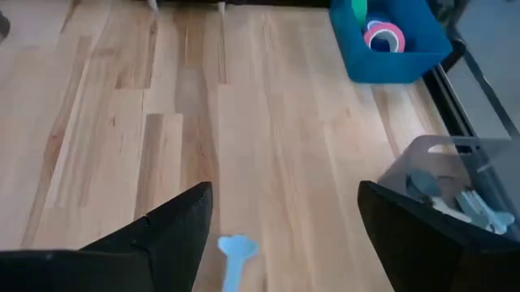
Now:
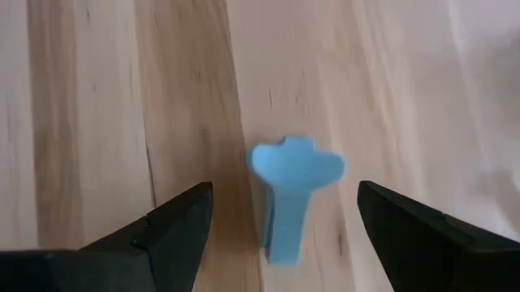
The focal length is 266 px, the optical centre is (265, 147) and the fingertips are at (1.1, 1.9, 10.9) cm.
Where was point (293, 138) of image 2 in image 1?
[237, 234]
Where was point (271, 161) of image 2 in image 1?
[226, 243]
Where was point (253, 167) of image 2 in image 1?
[219, 246]
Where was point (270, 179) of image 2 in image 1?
[226, 251]
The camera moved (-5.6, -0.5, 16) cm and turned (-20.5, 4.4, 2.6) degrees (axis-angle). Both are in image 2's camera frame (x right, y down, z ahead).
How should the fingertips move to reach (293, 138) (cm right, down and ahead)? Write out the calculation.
In image 1: (237, 234)
Lens distortion: small
Corrected for the turn = (237, 234) rotated by (20.5, -4.4, -2.6) degrees = (220, 138)
Parallax in x = 220 - 293 = -73 px
Pixels from centre = 220 - 265 = -45 px
Depth = (focal length * move right - pixels from centre * move ahead) / parallax = (266 * (-5.6) - (-45) * 16) / (-73) = (-1489.6 - (-720)) / (-73) = -769.6 / (-73) = 10.5 cm
Right of the camera = (x - centre x) * depth / focal length = (293 - 265) * 10.5 / 266 = 1.1 cm
Down from the camera = (y - centre y) * depth / focal length = (138 - 147) * 10.5 / 266 = -0.4 cm
From the fingertips = (right, down, depth) - fingertips = (1.1, -0.4, 10.5) - (1.1, 1.9, 10.9) = (0.0, -2.3, -0.4) cm
Between the fingers? no
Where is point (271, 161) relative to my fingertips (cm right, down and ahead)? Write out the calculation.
In image 1: (226, 243)
Lens distortion: small
Corrected for the turn = (226, 243) rotated by (20.5, -4.4, -2.6) degrees = (210, 147)
Parallax in x = 210 - 271 = -61 px
Pixels from centre = 210 - 265 = -55 px
Depth = (focal length * move right - pixels from centre * move ahead) / parallax = (266 * (-5.6) - (-55) * 16) / (-61) = (-1489.6 - (-880)) / (-61) = -609.6 / (-61) = 10.0 cm
Right of the camera = (x - centre x) * depth / focal length = (271 - 265) * 10.0 / 266 = 0.2 cm
Down from the camera = (y - centre y) * depth / focal length = (161 - 147) * 10.0 / 266 = 0.5 cm
From the fingertips = (right, down, depth) - fingertips = (0.2, 0.5, 10.0) - (1.1, 1.9, 10.9) = (-0.9, -1.4, -0.9) cm
Between the fingers? maybe
